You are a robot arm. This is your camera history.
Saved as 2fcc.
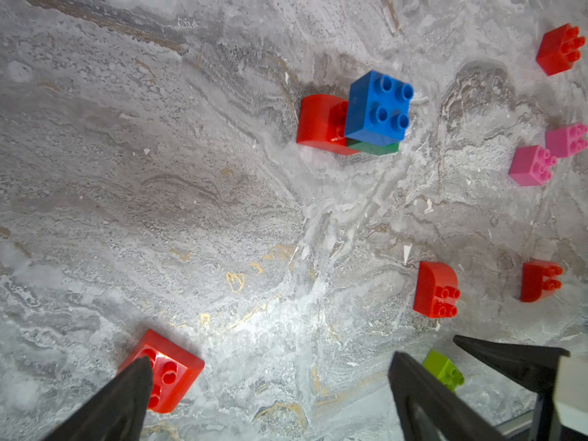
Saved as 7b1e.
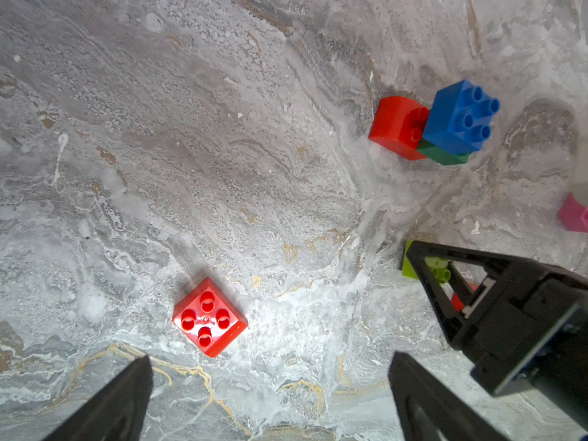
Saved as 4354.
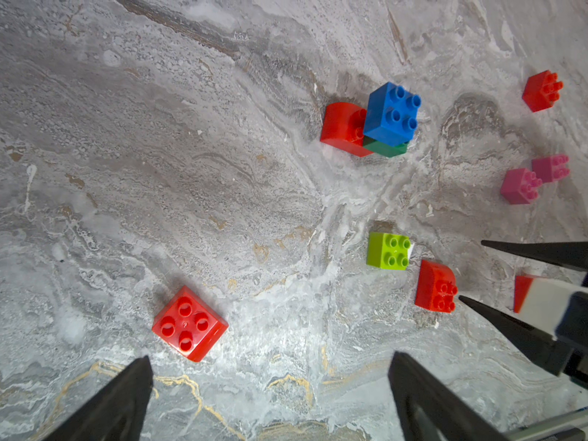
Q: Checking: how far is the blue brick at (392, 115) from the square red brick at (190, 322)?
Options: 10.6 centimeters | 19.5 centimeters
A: 19.5 centimeters
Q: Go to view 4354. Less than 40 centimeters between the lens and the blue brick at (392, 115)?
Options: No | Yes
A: Yes
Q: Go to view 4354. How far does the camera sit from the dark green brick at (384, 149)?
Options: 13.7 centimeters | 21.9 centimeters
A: 21.9 centimeters
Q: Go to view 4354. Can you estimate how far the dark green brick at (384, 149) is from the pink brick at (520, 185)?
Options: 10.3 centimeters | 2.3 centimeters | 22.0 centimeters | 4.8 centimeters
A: 22.0 centimeters
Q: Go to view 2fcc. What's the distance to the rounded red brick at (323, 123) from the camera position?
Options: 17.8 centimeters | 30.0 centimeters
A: 17.8 centimeters
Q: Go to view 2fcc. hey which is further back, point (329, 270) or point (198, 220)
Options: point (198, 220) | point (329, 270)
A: point (329, 270)
